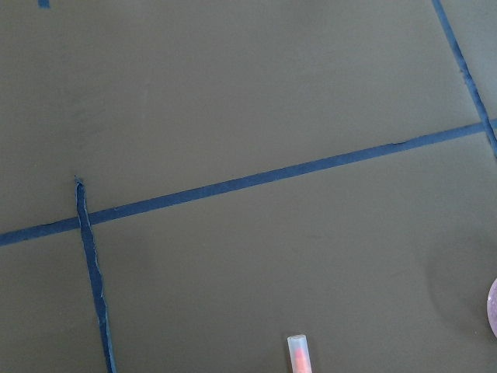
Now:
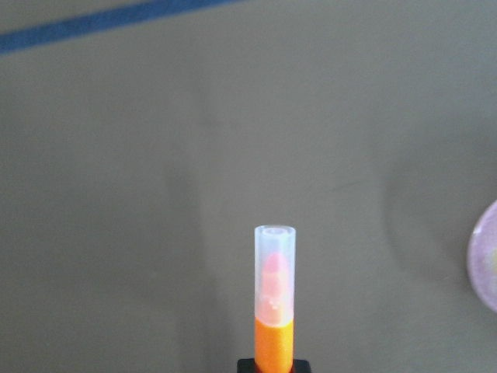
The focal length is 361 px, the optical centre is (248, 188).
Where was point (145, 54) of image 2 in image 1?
[267, 207]
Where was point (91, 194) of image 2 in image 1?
[236, 292]
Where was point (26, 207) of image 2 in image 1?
[196, 303]
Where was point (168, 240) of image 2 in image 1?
[283, 321]
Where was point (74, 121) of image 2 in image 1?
[227, 247]
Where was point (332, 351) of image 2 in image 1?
out of view
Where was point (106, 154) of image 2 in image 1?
[245, 266]
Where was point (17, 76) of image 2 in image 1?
[194, 222]
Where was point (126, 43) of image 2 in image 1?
[256, 201]
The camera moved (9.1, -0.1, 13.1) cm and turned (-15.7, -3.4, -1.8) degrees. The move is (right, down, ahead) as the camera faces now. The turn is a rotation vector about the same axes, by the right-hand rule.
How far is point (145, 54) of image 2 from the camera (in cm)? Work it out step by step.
Same point in image 1: (267, 207)
Lens distortion: small
Without the rotation = (267, 207) rotated by (15.7, 3.4, 1.8) degrees = (290, 108)
Disparity in x = 290 − 145 = 145 px
Pixels from centre = 290 − 248 = 42 px
Depth = (focal length × move right − pixels from centre × move ahead) ÷ disparity = (361 × 9.1 − 42 × 13.1) ÷ 145 = (3285.1 − 550.2) ÷ 145 = 2734.9 ÷ 145 = 18.9 cm
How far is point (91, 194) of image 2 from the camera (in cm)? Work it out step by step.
Same point in image 1: (236, 292)
Lens distortion: small
Without the rotation = (236, 292) rotated by (15.7, 3.4, 1.8) degrees = (256, 190)
Disparity in x = 256 − 91 = 165 px
Pixels from centre = 256 − 248 = 8 px
Depth = (focal length × move right − pixels from centre × move ahead) ÷ disparity = (361 × 9.1 − 8 × 13.1) ÷ 165 = (3285.1 − 104.8) ÷ 165 = 3180.3 ÷ 165 = 19.3 cm
